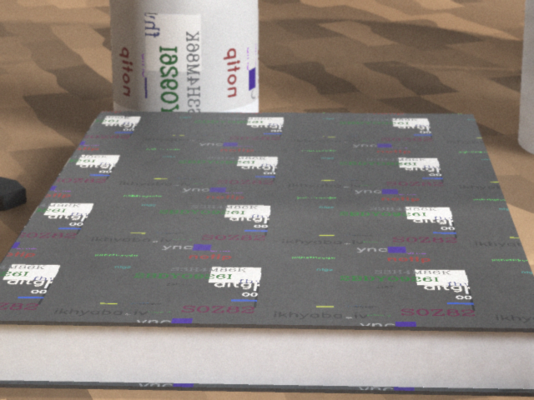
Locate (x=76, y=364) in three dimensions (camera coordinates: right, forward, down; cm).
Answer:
(-4.6, 33.5, 3.9)

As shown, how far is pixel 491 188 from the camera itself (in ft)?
1.406

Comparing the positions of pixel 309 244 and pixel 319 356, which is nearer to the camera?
pixel 319 356

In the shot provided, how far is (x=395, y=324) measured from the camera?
327 mm

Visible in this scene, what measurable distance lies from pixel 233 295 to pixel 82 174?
4.57 inches

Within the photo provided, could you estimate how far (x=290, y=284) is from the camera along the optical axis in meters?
0.352

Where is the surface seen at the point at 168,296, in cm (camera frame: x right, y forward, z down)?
(-2.4, 34.5, 2.4)

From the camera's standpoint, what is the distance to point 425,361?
13.01 inches

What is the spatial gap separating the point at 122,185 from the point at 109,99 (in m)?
0.188

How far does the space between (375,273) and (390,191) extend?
7.2cm

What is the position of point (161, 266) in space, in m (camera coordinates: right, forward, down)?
(-0.027, 0.365, 0.017)

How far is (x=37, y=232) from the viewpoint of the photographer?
0.391 meters

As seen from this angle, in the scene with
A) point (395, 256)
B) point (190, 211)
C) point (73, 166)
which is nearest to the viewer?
point (395, 256)

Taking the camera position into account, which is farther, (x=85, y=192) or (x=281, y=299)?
(x=85, y=192)

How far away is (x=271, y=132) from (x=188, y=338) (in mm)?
173

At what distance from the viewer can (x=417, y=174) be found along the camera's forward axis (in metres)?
0.443

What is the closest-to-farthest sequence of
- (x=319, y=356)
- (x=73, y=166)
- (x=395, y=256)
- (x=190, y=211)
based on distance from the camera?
(x=319, y=356) → (x=395, y=256) → (x=190, y=211) → (x=73, y=166)

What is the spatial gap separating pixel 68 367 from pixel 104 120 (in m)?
0.188

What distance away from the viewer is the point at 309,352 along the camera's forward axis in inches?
13.04

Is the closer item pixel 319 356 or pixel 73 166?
pixel 319 356

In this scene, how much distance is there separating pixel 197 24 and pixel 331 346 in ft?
0.711

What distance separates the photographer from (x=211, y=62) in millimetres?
525

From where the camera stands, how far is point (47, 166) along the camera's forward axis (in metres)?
0.516
